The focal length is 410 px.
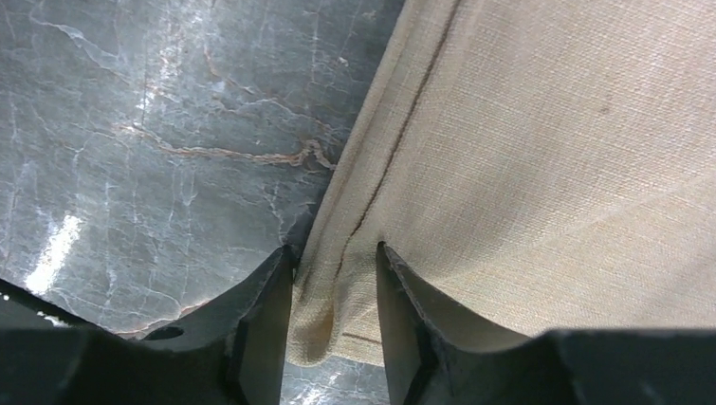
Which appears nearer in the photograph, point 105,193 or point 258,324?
point 258,324

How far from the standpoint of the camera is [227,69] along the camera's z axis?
0.124 metres

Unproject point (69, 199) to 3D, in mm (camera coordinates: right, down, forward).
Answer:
(-99, -1, 135)

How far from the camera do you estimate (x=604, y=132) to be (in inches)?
5.42

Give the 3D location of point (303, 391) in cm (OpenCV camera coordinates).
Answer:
(-2.4, 8.4, 18.0)

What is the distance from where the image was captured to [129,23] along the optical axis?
0.116m

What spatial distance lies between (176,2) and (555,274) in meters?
0.160

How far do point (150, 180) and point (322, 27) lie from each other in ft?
0.249

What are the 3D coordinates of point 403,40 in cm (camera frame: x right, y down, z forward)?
(1.3, -4.8, 12.2)

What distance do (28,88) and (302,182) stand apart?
89 mm

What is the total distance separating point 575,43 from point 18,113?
173 mm

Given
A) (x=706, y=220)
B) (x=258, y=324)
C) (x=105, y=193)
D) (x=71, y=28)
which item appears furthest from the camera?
(x=706, y=220)

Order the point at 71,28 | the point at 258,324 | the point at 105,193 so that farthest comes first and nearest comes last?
the point at 105,193, the point at 71,28, the point at 258,324

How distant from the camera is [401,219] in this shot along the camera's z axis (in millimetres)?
145

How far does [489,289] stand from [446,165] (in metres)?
0.056

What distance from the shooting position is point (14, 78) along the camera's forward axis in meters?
0.119

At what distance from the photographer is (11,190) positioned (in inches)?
5.21

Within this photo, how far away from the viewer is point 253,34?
121mm

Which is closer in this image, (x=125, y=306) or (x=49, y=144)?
(x=49, y=144)

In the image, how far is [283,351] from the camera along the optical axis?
0.386 feet

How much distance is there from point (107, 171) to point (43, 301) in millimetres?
64

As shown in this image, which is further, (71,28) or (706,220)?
(706,220)

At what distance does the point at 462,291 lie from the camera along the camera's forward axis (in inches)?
6.30
